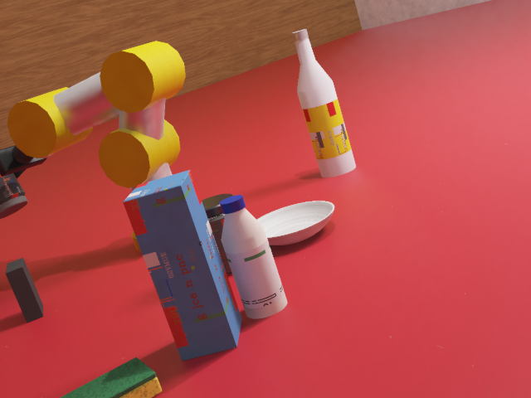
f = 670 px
**What's the camera's distance to the bottle at (250, 260)? A rough figure will do. Don't use digits.**
Eight hundred twenty-one millimetres

**What's the camera's distance to the box at (185, 264)? A rough figure will do. Don't use digits.**
Seven hundred fifty-nine millimetres

**What's the camera's distance to the bowl at (296, 221)? A rough figure will do. Don't use digits.**
One thousand one hundred fifty-one millimetres

**What's the camera's distance to the spot at pixel (124, 382)? A rough figure will do. Don't use digits.**
Seven hundred twenty-eight millimetres

**What's the camera's distance to the spot at pixel (158, 277)? A rough figure will do. Don't use digits.**
Seven hundred sixty-five millimetres

**What's the camera's distance to the spot at pixel (300, 220)? A rough figure will do. Don't use digits.**
One thousand one hundred forty-nine millimetres

**Distance of the spot at pixel (249, 148) from the lens? A rough figure will do. Don't use digits.**
Two thousand six millimetres

